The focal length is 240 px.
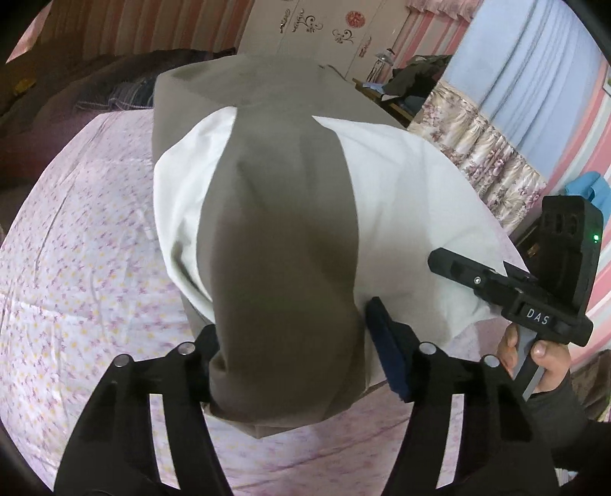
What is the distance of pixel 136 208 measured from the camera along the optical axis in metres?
0.174

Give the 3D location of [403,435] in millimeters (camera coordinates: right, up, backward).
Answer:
(75, -148, -125)

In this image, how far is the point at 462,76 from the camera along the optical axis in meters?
0.402

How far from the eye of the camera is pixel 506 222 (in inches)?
29.78

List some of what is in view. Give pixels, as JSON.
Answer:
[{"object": "bed", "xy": [76, 267]}]

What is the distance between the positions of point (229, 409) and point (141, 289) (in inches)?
4.61

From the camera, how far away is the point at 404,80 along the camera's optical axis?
4.230ft

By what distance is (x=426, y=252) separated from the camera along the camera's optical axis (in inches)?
5.89

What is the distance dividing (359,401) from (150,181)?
10.74 inches

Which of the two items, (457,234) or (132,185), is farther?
(132,185)

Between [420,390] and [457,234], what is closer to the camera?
[420,390]

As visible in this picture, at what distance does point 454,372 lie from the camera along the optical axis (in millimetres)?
61

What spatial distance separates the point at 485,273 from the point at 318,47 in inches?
102.51

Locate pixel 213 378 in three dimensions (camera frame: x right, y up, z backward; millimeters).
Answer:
(-31, -45, -65)

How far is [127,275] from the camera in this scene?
136mm

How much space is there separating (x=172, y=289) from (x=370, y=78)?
281.4 centimetres

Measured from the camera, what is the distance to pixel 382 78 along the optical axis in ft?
6.633

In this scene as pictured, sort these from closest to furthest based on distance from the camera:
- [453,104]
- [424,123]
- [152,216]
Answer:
[152,216] < [453,104] < [424,123]
